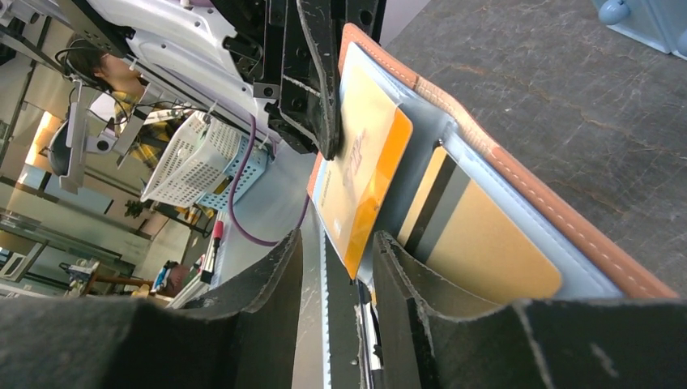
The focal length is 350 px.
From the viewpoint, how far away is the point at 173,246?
15.582 ft

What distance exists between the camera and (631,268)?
0.078m

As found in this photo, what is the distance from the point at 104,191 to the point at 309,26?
18.973 feet

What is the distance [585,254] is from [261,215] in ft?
2.285

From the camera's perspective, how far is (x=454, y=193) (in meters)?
0.109

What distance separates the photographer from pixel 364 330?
1.161 feet

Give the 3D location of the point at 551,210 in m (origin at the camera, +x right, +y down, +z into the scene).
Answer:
(0.052, 0.004, 0.087)

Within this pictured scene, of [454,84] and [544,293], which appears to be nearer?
[544,293]

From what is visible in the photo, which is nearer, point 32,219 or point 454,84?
point 454,84

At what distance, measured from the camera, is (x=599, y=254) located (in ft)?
0.262

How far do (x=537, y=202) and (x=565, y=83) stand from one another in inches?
11.37

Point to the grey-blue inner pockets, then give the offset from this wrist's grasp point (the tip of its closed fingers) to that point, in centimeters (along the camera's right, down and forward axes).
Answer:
(418, 130), offset (2.8, -3.9, -3.0)

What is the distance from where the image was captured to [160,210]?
5084 mm

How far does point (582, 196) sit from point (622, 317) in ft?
0.881

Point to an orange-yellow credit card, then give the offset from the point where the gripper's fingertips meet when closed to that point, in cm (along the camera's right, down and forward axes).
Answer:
(364, 170), offset (1.1, -2.7, -0.3)

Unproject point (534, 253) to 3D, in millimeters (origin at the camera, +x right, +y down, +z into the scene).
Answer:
(49, 15, 88)

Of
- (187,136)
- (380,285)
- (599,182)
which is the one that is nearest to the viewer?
(380,285)

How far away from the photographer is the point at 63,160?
2.010ft

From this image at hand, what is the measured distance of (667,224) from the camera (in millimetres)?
210
